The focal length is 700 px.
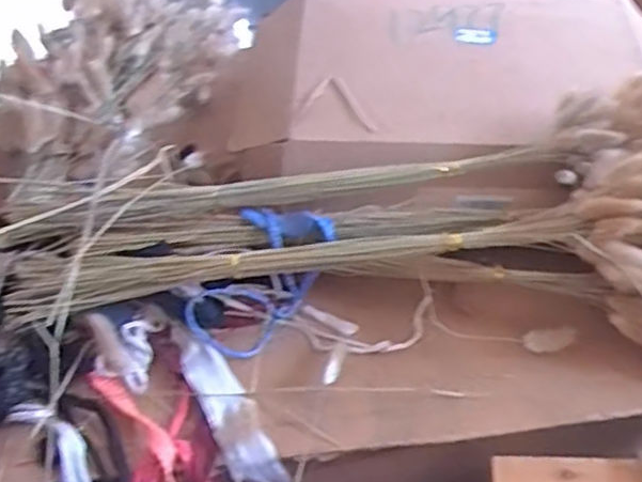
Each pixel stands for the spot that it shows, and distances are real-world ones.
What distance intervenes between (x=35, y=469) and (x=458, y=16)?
53.5cm

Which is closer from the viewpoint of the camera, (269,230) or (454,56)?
(269,230)

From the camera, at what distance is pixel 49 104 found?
0.660 meters

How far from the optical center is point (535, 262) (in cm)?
55.8

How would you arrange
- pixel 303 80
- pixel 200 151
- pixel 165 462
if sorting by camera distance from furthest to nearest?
pixel 200 151
pixel 303 80
pixel 165 462

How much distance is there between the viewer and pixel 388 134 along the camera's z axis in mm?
612

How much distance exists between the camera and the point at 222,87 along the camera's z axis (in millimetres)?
749

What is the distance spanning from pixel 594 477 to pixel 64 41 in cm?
60.9

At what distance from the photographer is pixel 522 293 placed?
0.574m

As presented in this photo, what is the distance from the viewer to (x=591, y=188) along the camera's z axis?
1.647ft

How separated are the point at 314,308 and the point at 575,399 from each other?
0.731ft

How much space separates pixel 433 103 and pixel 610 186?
19.2 centimetres

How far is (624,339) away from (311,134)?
1.016ft

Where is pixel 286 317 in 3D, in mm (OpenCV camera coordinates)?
(-27, 63, 599)

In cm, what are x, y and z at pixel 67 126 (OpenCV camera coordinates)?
(-22.3, -10.3, 64.6)

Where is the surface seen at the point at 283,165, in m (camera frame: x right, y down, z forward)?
(-0.032, -0.068, 0.627)

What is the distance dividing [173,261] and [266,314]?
8.7 cm

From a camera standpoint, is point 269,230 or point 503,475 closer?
point 503,475

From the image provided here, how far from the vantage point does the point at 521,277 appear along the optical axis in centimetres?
56.8

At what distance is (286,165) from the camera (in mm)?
628

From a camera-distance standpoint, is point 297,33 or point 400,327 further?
point 297,33

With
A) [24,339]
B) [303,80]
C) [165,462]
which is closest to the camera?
[165,462]

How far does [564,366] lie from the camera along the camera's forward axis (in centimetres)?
54.8
